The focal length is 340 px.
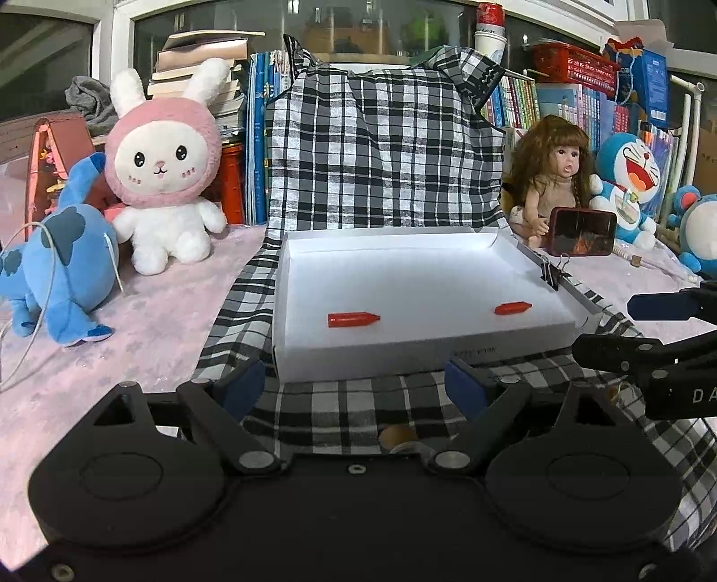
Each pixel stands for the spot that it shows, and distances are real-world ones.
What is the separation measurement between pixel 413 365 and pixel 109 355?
10.82 inches

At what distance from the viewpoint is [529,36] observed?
0.619 metres

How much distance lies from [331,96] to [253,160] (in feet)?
0.536

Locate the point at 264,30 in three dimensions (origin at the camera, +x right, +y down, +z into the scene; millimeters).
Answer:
(-230, -627, 638)

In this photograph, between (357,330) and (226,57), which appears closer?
(357,330)

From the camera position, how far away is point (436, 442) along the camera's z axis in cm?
19.4

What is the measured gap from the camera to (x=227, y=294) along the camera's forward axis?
1.139ft

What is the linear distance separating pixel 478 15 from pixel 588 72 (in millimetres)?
284

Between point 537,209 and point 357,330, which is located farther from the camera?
point 537,209

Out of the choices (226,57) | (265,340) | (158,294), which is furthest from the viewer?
(226,57)

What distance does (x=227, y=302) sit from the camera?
0.324 m

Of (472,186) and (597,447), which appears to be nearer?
(597,447)

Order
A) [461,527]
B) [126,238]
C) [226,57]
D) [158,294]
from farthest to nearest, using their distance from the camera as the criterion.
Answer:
[226,57] > [126,238] > [158,294] > [461,527]

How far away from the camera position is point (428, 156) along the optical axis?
0.510 meters

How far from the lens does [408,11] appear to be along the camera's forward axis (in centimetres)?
64.3

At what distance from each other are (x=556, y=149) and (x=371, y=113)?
0.321 meters

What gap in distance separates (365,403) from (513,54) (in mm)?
949

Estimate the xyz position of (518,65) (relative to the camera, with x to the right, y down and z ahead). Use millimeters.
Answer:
(434, -579, 678)

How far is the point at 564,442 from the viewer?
0.185 ft

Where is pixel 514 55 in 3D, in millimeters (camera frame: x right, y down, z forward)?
(433, -619, 685)

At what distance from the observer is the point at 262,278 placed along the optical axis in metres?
0.371

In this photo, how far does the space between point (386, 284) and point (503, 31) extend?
67.2 centimetres

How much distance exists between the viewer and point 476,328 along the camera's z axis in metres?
0.298
